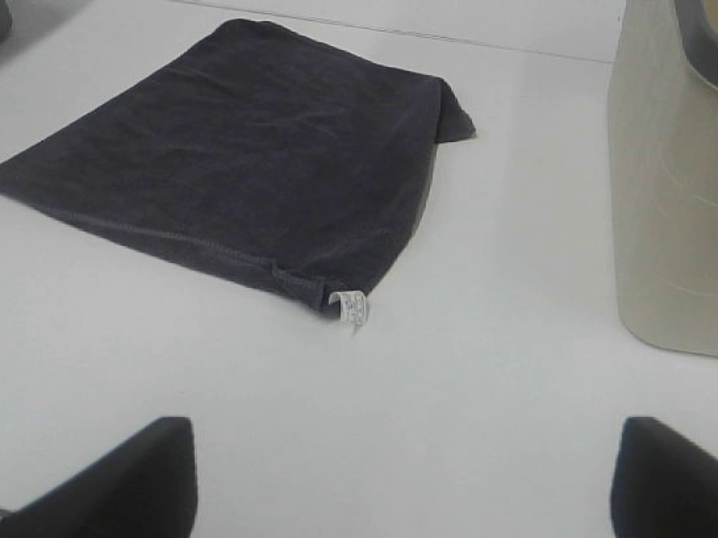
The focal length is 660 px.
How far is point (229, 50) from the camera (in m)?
0.655
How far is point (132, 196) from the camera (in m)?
0.516
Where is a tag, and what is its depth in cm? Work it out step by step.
Position in the image: (353, 308)
Opposite edges: (333, 292), (365, 318)
Size in the image = √((365 - 333)² + (318 - 292)²) = 41 px
True size ≈ 2.8 cm
Distance = focal length · true size / size in the image = 660 · 2.8 / 41 = 45.1 cm
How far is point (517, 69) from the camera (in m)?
0.644
